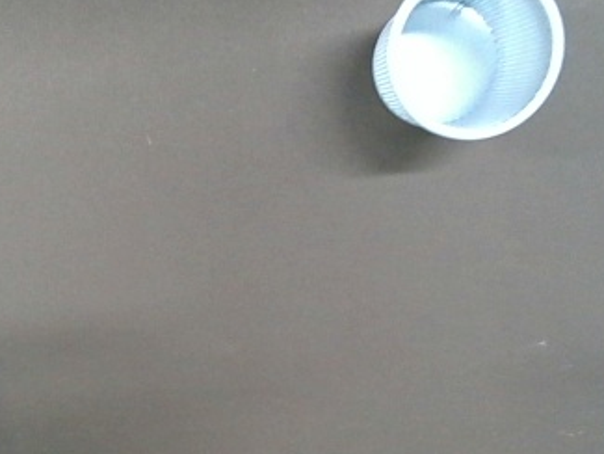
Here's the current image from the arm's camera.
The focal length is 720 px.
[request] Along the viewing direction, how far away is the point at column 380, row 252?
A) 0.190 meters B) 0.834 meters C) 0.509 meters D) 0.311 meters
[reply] C
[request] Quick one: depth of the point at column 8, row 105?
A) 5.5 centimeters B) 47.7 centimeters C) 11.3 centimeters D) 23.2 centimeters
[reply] B
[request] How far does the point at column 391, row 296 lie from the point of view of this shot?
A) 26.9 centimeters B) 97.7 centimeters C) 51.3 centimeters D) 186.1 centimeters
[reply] C
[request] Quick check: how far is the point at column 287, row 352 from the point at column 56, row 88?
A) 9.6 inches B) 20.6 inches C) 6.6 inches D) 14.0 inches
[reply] A
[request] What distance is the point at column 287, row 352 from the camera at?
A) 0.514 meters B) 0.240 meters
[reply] A
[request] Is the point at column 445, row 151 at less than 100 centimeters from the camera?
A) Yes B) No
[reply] A
